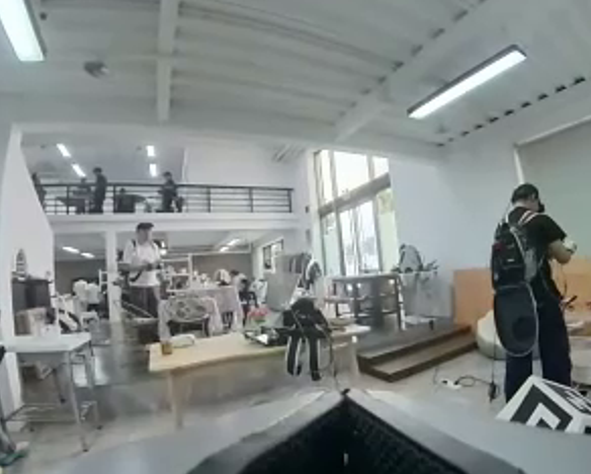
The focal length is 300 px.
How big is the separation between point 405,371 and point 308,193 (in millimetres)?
3605

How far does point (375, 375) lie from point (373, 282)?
174.6 centimetres

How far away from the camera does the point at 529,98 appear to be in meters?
2.666

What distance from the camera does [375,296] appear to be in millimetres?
4547

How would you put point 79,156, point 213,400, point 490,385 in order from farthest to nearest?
1. point 79,156
2. point 213,400
3. point 490,385

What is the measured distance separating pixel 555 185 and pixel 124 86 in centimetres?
453.7

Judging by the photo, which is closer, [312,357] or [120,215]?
[312,357]

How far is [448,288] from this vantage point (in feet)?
13.916

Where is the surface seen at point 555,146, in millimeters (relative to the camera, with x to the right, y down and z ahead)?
(2948, -1047, 2687)

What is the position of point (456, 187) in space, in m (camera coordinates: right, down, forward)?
(2.288, -0.717, 3.961)

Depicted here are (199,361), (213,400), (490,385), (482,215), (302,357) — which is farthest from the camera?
(482,215)

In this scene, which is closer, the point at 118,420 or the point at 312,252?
the point at 118,420

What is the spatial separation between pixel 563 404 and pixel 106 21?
256.5 centimetres

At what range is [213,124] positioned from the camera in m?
2.832

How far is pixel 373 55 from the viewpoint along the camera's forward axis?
2.189m

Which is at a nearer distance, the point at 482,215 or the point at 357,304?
the point at 482,215

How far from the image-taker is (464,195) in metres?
3.855

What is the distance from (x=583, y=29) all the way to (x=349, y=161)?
159.88 inches

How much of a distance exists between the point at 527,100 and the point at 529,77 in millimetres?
498

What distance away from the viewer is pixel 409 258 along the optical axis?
4.359 metres

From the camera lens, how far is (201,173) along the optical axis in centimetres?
510.3

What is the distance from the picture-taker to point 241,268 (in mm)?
5840

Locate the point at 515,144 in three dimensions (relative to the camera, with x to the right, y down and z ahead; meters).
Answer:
(2.653, -1.140, 3.072)
